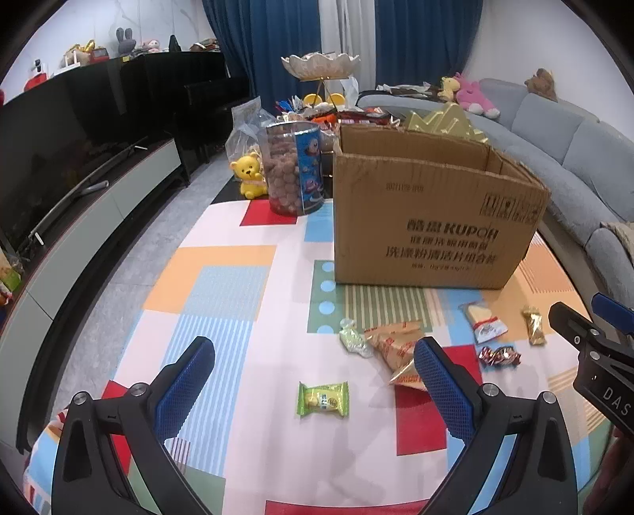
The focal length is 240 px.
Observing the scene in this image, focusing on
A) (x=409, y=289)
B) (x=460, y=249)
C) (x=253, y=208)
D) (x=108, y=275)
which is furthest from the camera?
(x=108, y=275)

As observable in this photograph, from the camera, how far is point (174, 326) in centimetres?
25.4

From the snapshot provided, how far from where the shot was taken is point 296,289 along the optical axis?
28.5 cm

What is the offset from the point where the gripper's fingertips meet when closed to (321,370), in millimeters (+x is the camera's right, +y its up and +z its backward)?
(7, -60, -83)

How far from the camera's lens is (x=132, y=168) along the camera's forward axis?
0.954m

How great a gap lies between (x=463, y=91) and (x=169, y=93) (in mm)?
2467

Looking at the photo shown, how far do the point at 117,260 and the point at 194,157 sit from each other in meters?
1.172

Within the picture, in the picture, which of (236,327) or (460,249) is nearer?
(460,249)

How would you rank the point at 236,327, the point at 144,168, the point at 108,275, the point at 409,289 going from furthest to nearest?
the point at 144,168 > the point at 108,275 > the point at 409,289 > the point at 236,327

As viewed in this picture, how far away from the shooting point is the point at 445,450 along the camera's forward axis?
14.4cm

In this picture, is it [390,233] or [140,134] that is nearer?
[390,233]

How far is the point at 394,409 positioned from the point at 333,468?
73mm

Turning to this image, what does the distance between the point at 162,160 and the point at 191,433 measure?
155.9cm

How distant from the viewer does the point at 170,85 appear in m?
1.206

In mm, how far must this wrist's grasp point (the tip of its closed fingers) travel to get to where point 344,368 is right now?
105

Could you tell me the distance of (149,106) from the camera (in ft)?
3.645

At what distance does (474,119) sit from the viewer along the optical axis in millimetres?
1250

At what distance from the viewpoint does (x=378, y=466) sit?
0.145m

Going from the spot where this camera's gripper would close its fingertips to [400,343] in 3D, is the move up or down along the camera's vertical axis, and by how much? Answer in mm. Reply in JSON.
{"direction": "down", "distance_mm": 27}

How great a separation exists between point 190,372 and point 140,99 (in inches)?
75.48

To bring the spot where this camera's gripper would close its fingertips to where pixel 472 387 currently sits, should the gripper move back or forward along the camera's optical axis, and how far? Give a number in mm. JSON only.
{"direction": "back", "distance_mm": 65}

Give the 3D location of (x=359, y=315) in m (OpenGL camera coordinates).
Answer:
(0.048, -0.050, -0.254)

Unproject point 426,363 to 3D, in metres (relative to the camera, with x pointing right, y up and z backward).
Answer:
(0.049, -0.041, -0.094)

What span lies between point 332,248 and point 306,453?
252mm

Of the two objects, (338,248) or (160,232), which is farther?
(160,232)

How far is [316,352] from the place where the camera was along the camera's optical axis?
0.746 ft

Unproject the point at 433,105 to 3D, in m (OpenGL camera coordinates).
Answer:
(0.956, 1.321, -1.461)
